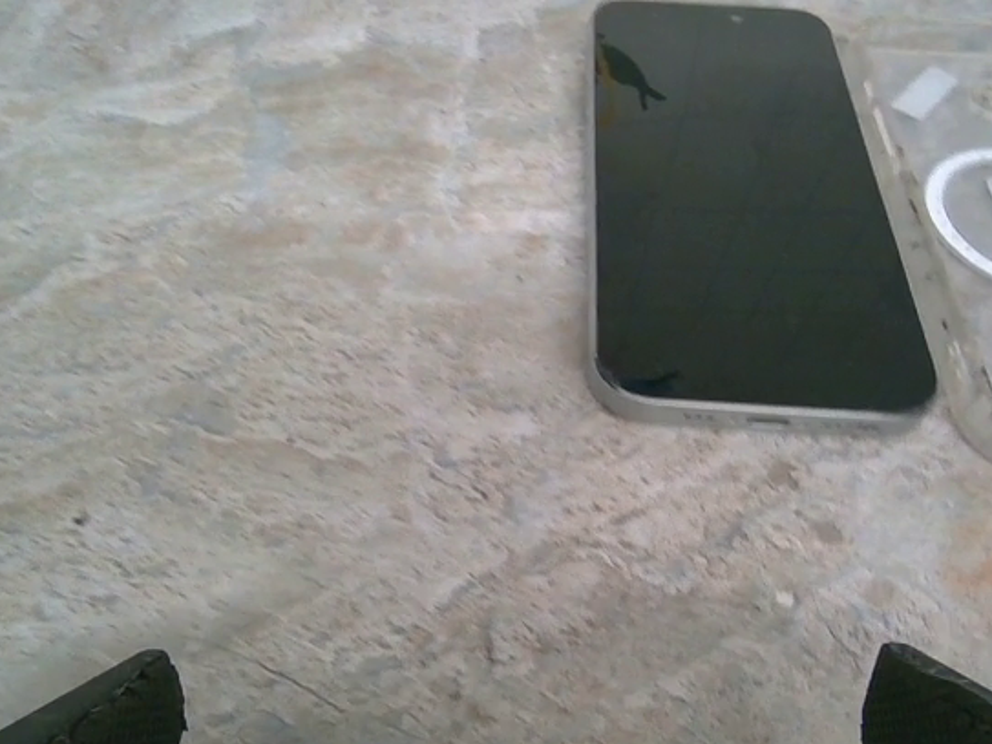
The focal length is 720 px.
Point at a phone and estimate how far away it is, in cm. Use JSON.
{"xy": [753, 297], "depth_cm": 15.3}
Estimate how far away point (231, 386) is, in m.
0.14
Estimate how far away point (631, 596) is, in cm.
12.4
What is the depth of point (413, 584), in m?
0.12
